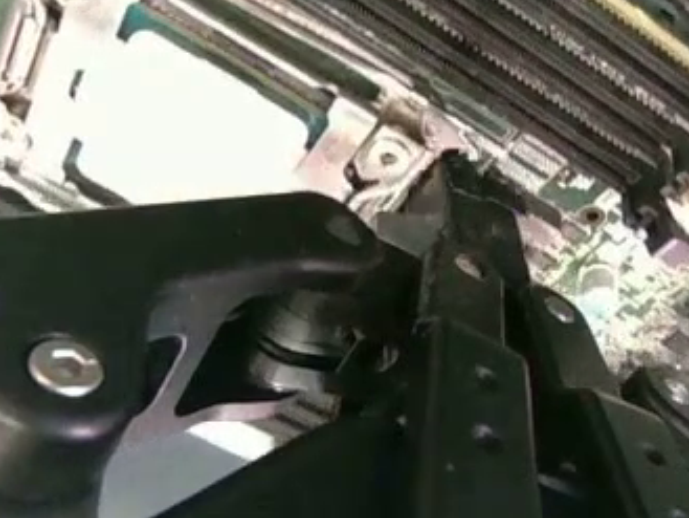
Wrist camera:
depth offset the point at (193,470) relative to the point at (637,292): 51 mm.
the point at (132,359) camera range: 76 mm.
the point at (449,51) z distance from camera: 150 mm.
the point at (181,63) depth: 158 mm.
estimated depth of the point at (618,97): 149 mm.
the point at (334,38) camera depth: 155 mm.
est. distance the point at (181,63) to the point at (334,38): 29 mm.
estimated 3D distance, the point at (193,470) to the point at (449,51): 143 mm.
